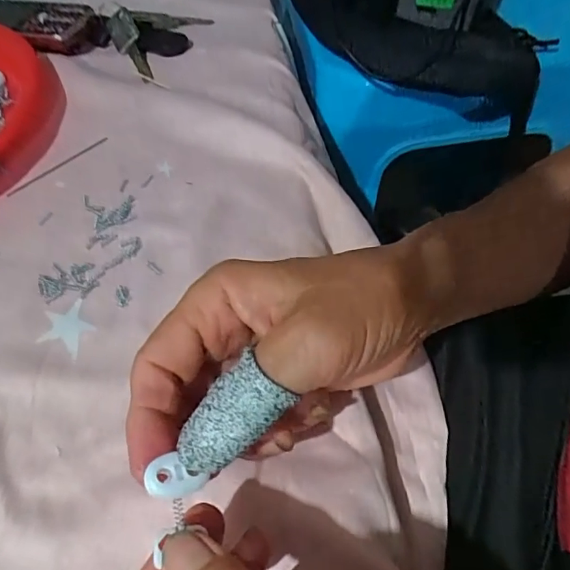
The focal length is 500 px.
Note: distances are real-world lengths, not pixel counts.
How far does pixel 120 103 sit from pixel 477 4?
0.30 meters

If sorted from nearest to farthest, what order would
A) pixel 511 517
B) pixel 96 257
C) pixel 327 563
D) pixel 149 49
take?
pixel 327 563, pixel 511 517, pixel 96 257, pixel 149 49

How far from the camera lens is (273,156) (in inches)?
13.23

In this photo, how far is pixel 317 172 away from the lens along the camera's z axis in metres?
0.33

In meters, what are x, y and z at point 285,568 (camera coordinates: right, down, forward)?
(0.000, 0.117, 0.201)

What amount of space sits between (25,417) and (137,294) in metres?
0.09

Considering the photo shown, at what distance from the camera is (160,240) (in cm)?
30.4

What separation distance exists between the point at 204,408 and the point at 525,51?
40.3 centimetres

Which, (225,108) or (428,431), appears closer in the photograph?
(428,431)

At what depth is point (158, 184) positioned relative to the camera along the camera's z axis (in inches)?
13.00

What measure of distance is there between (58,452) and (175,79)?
0.28 metres

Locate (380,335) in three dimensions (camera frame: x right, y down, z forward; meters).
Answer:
(0.034, 0.018, 0.177)

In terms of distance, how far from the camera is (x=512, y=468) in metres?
0.26

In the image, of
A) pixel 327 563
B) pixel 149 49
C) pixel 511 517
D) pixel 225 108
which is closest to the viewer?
pixel 327 563

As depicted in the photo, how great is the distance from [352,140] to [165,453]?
1.160 ft

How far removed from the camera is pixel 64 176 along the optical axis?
1.106 ft

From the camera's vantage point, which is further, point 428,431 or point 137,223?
point 137,223

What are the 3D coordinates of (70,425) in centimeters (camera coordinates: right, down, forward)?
(-10.5, 6.9, 23.7)

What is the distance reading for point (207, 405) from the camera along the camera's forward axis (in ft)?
0.55

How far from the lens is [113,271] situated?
11.46 inches

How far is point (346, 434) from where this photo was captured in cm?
23.3

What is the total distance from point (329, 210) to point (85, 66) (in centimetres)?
24.5

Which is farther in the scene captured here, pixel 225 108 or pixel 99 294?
pixel 225 108
